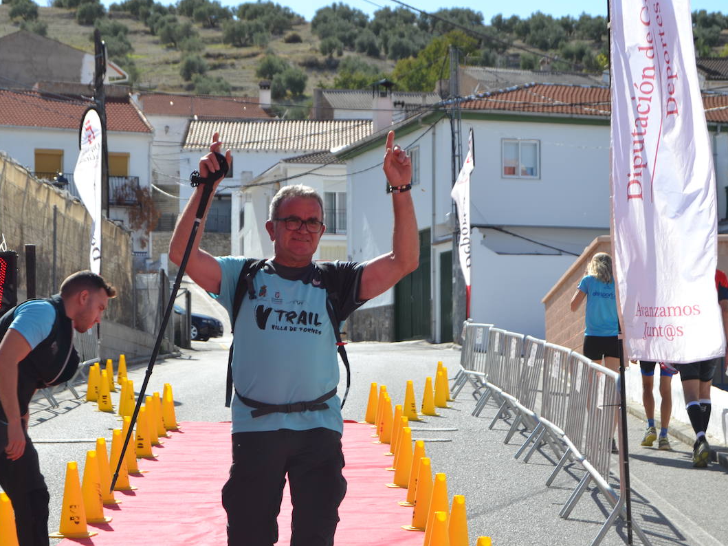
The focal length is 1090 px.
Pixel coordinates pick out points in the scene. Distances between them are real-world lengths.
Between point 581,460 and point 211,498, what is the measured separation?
2883 millimetres

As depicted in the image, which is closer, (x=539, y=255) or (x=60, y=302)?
(x=60, y=302)

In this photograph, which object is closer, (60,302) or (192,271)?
(192,271)

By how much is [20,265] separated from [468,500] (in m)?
12.9

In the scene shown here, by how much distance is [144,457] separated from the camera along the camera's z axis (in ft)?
35.0

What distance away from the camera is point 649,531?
25.2ft

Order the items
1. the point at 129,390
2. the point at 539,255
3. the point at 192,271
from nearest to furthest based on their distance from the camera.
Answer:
the point at 192,271 < the point at 129,390 < the point at 539,255

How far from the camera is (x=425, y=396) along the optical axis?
1439cm

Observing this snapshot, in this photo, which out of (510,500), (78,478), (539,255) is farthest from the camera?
(539,255)

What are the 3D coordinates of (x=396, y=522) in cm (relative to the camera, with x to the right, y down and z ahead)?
(23, 177, 775)

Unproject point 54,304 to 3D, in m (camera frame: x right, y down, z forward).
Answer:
(-1.57, 0.16, 5.52)

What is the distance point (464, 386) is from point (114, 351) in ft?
36.7

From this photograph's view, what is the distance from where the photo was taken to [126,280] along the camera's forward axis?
29.6 meters

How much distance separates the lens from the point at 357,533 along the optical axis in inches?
288

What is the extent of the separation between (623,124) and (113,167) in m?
48.7

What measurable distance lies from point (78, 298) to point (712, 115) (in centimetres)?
3358

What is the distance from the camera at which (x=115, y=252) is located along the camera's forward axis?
2800cm

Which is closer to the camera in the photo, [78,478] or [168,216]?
[78,478]

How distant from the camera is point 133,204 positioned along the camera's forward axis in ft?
171

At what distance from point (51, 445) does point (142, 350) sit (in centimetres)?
1830

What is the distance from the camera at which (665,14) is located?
7380 millimetres

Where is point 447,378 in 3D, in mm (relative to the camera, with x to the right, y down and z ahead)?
(1190, 1511, 15687)

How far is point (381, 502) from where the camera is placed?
8503mm
